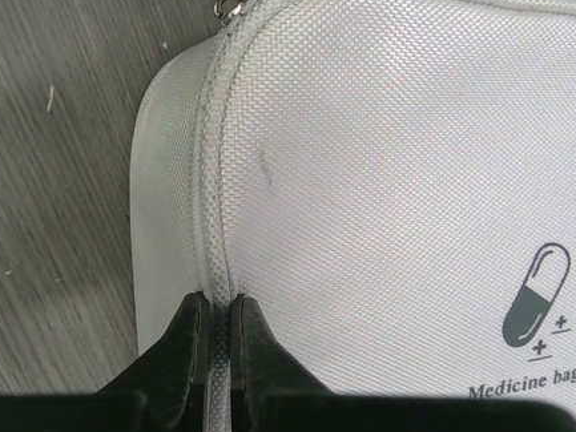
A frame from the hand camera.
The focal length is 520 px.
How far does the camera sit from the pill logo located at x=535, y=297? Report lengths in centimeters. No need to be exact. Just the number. 19
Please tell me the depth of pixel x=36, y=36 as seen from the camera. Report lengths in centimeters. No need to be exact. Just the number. 19
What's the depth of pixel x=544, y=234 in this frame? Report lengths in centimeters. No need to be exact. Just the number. 19
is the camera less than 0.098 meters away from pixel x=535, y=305 No.
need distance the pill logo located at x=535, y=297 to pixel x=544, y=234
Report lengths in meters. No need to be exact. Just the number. 0.02
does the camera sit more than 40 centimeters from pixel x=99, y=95 No.
